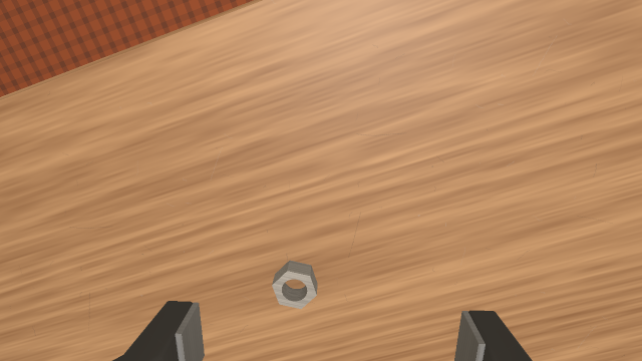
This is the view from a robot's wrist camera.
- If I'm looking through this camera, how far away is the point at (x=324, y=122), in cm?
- About 21.8 centimeters.
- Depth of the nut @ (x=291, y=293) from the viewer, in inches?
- About 9.8 inches.
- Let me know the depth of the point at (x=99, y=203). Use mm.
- About 238 millimeters.
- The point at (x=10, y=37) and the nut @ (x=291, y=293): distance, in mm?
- About 1157 millimeters.
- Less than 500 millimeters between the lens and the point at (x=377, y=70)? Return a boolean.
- True
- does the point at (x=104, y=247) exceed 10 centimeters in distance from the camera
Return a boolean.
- True
